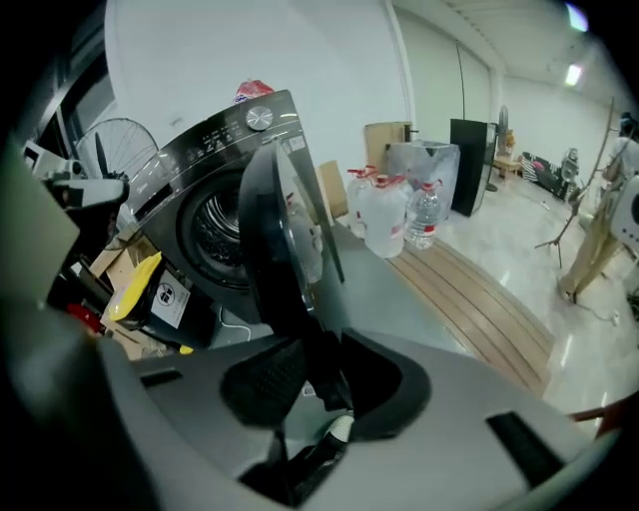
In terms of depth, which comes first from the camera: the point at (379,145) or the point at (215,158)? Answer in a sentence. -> The point at (215,158) is closest.
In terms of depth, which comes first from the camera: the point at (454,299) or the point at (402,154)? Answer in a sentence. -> The point at (454,299) is closest.
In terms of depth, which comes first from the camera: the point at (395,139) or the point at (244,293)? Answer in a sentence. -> The point at (244,293) is closest.
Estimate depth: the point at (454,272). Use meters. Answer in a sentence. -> It's 0.813 metres away.
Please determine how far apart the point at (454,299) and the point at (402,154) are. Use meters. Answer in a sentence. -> It's about 1.185 metres.
